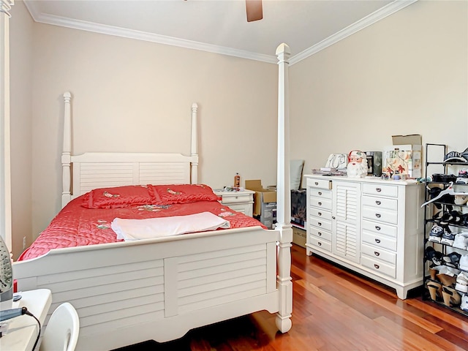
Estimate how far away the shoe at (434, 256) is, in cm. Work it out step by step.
Edges: (424, 251), (442, 260)
Actual span across the view ~ 17.4 cm
Span in the image = sqrt((442 - 424)**2 + (260 - 251)**2) = 20 px
Focal length ~ 270 px
Distance from the camera = focal length * actual span / span in the image = 270 * 17.4 / 20 = 234.9 cm
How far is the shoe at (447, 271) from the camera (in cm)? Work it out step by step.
Edges: (432, 268), (458, 273)
Actual span across the view ~ 22.3 cm
Span in the image = sqrt((458 - 432)**2 + (273 - 268)**2) = 26 px
Distance from the camera = focal length * actual span / span in the image = 270 * 22.3 / 26 = 231.6 cm
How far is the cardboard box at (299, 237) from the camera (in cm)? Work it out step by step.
Edges: (299, 227), (299, 246)
Actual span across the view ~ 25.8 cm
Span in the image = 246 - 227 = 19 px
Distance from the camera = focal length * actual span / span in the image = 270 * 25.8 / 19 = 366.6 cm
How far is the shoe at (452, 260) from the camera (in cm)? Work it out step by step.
Edges: (442, 256), (459, 261)
Actual span across the view ~ 14.0 cm
Span in the image = sqrt((459 - 442)**2 + (261 - 256)**2) = 18 px
Distance from the camera = focal length * actual span / span in the image = 270 * 14.0 / 18 = 210.0 cm
